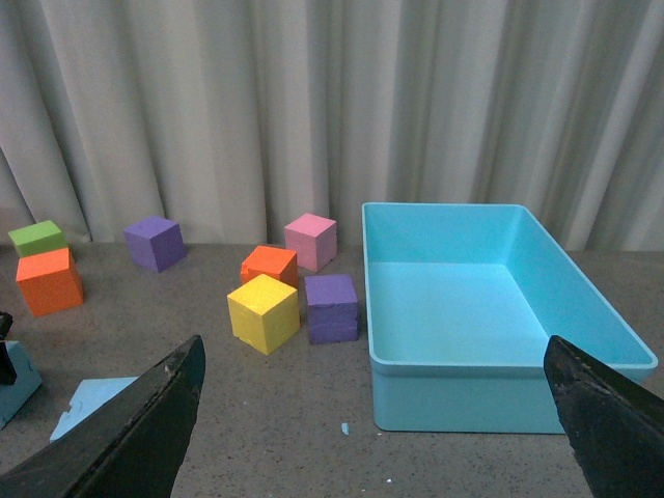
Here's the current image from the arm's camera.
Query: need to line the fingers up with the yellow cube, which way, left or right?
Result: left
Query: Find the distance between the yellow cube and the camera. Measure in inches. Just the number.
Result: 18.2
